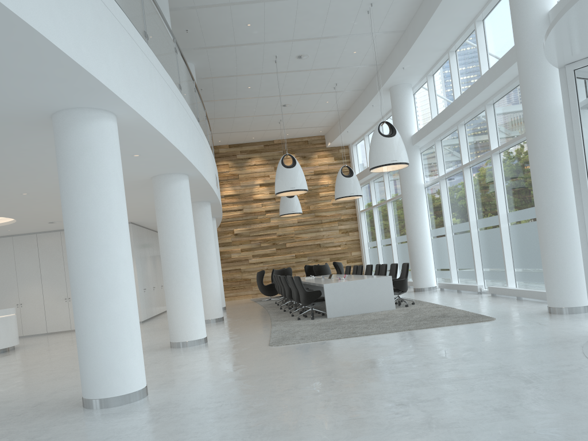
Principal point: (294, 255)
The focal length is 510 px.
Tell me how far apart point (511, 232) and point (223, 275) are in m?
13.4

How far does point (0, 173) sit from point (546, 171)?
826cm

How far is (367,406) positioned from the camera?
4.21 m

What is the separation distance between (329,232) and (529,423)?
18998mm

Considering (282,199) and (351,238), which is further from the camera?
(351,238)

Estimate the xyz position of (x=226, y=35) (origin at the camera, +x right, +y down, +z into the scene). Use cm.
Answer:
(-157, -512, 1185)

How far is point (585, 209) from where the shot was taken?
5755 millimetres

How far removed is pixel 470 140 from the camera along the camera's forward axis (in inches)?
492

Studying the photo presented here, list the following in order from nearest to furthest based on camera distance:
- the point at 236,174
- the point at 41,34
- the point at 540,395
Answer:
the point at 41,34 → the point at 540,395 → the point at 236,174

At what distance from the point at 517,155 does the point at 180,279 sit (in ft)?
23.4

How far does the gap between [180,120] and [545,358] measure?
5979 mm

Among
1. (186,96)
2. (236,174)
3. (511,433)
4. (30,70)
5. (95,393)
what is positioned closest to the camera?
(511,433)

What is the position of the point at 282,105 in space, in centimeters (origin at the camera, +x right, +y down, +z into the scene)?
(-40, -515, 1752)

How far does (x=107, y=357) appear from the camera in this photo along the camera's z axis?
17.1 feet

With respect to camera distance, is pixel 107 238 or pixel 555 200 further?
pixel 555 200

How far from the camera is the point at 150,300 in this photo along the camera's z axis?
55.3 feet

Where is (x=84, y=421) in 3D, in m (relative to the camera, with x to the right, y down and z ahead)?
(-1.96, 1.55, 4.77)

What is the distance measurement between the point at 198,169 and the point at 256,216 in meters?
12.9

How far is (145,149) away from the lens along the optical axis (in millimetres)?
7202

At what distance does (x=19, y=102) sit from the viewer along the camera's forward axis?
492 centimetres

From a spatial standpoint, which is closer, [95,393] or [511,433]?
[511,433]

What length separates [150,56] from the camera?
646 centimetres

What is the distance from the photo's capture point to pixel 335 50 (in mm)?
13394
